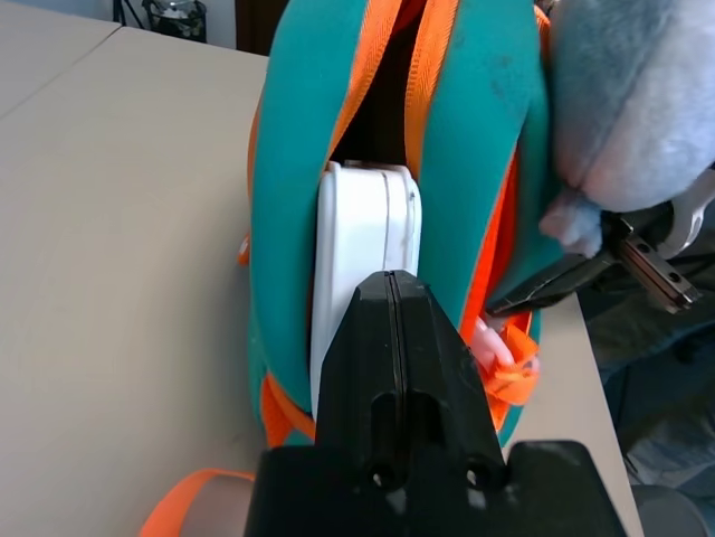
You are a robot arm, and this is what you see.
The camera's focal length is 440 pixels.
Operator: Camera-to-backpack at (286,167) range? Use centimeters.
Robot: 13.4 centimeters
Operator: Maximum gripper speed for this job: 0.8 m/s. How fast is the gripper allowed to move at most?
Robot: The gripper may move at up to 0.8 m/s.
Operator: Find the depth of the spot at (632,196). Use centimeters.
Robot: 14.1 centimeters
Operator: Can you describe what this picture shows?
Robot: A black gripper points at a white object tucked in an open teal bag with orange trim on a pale table, with a fuzzy grey-blue item and another gripper at the right.
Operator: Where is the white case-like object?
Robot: Inside the open teal bag
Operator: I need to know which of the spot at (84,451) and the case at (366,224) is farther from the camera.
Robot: The spot at (84,451)
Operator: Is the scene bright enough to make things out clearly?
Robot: Yes, it's well lit
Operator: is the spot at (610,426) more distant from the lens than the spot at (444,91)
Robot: Yes
